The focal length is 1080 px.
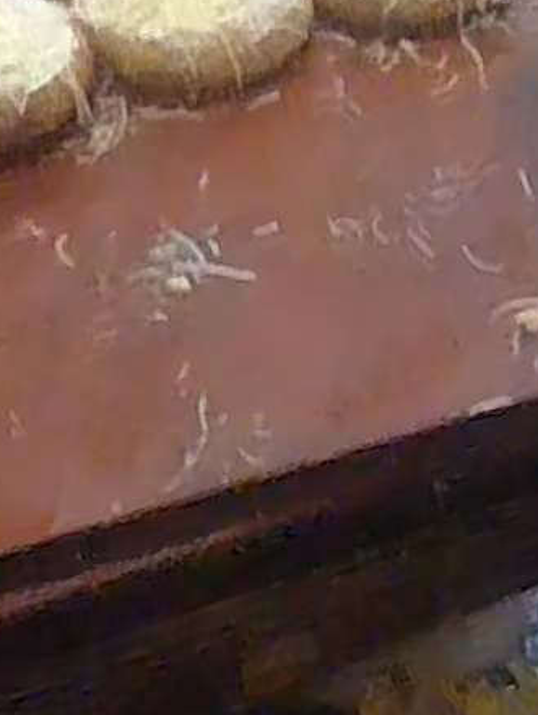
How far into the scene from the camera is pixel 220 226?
1.252 ft

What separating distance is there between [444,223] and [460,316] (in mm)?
45

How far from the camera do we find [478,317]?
34.1 centimetres

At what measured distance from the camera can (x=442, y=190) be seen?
15.22 inches

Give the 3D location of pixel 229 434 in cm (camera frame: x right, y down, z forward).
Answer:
(-1.2, 2.3, 32.0)

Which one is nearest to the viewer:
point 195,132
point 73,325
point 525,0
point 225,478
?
point 225,478

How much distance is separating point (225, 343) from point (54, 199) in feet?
0.345

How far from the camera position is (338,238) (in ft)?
1.223

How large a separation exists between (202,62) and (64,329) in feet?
0.447

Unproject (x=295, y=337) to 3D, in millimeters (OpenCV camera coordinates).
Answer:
(8, -7, 345)

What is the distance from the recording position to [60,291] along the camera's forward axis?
0.366 metres

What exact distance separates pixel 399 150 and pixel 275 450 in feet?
0.478

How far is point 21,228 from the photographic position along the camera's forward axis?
0.393m

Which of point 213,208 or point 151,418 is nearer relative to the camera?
point 151,418

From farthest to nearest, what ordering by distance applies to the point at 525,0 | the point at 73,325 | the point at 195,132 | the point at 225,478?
1. the point at 525,0
2. the point at 195,132
3. the point at 73,325
4. the point at 225,478

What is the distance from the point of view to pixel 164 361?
0.341 metres

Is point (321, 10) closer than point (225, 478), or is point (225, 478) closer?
point (225, 478)

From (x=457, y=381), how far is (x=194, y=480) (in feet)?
0.279

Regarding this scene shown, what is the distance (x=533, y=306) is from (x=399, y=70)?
14.7 centimetres

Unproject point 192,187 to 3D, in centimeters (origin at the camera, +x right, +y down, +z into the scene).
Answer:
(-2.9, -6.3, 39.9)

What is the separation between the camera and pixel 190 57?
0.425m

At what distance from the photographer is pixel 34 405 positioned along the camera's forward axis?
1.097ft

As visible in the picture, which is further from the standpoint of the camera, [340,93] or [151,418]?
[340,93]
